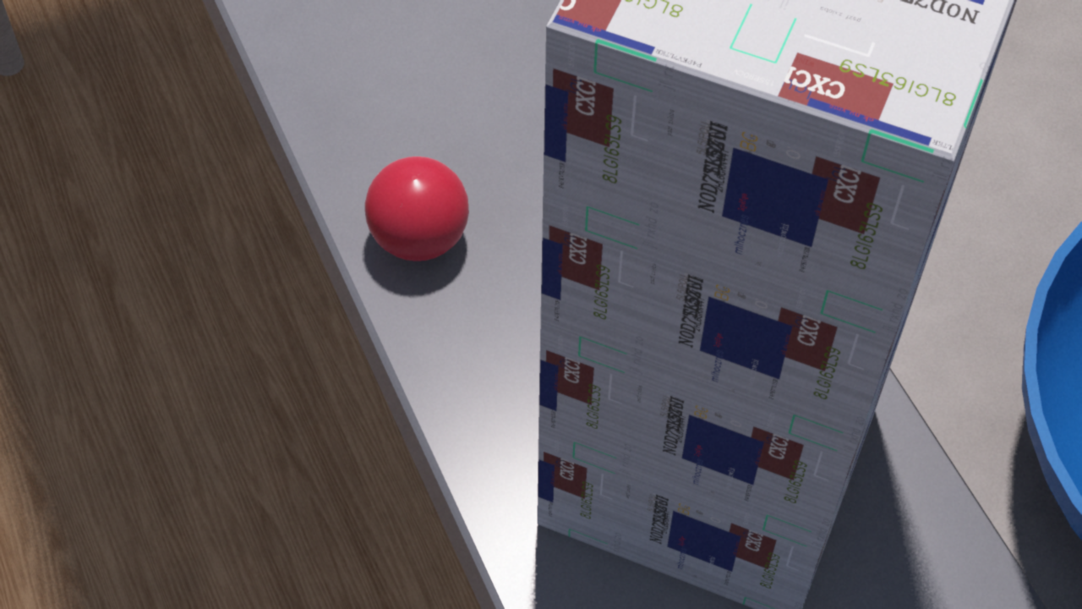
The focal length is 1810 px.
Compute the depth of the ball @ x=417, y=208 in camera coordinates. Answer in inches.
From the viewpoint of this photo, the ball @ x=417, y=208 is 20.7 inches away.
From the camera's viewpoint, is the point at x=1062, y=282 closer in than the point at x=631, y=331? Return a boolean.
False
Give the depth of the point at x=658, y=400 relative to the camera. Answer in inches.
The camera sees the point at x=658, y=400 at a depth of 16.5 inches.
What distance separates the point at x=631, y=331 from the ball @ x=417, y=208 in inches?
The vector from the point at x=631, y=331 to the ball @ x=417, y=208 has a length of 5.6 inches.
Answer this for the image: the point at x=736, y=197 closer to the camera than the point at x=1013, y=569? Return a boolean.
True
How far back from the lens is the point at x=721, y=523 in inches?
In this image, the depth of the point at x=721, y=523 is roughly 18.0 inches.
